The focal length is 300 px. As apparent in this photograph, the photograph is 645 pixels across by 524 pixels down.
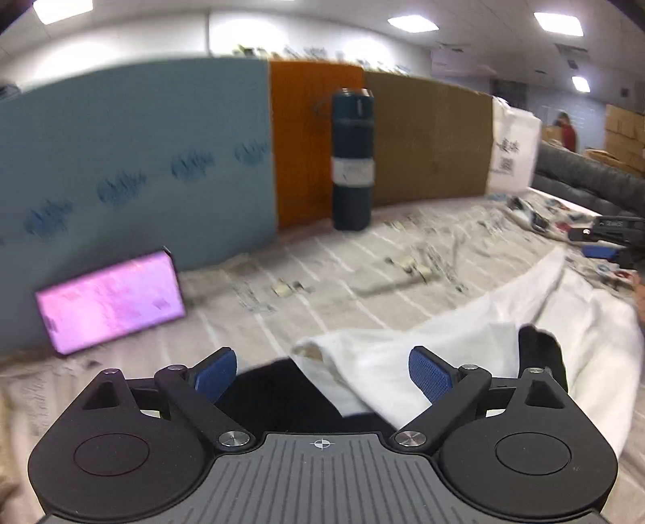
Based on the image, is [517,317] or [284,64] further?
[284,64]

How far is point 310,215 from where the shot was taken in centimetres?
49.7

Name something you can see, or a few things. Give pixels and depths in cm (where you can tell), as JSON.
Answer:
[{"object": "phone", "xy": [109, 300], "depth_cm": 23.3}, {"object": "white garment", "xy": [463, 335]}, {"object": "orange board", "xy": [306, 145], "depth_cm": 44.0}, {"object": "dark blue bottle", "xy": [351, 161], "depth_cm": 41.6}, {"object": "blue board", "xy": [133, 161], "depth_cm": 23.9}]

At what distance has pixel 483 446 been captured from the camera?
53 millimetres

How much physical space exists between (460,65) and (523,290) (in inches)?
245.96

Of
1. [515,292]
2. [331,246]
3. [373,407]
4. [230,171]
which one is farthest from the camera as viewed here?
[331,246]

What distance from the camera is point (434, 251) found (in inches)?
13.87

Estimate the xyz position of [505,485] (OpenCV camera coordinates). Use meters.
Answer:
(0.035, 0.040, 0.039)

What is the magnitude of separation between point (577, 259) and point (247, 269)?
20.62 inches

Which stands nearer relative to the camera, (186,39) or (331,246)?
(331,246)

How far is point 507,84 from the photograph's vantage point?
4356mm

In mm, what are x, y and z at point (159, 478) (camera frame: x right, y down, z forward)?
(-32, 39, 42)

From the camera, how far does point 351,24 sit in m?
3.437

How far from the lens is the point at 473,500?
3.8 centimetres

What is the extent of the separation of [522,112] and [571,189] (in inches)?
41.54

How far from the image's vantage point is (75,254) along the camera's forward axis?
8.53 inches

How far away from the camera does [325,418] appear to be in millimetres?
168

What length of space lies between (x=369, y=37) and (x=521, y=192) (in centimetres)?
467.3
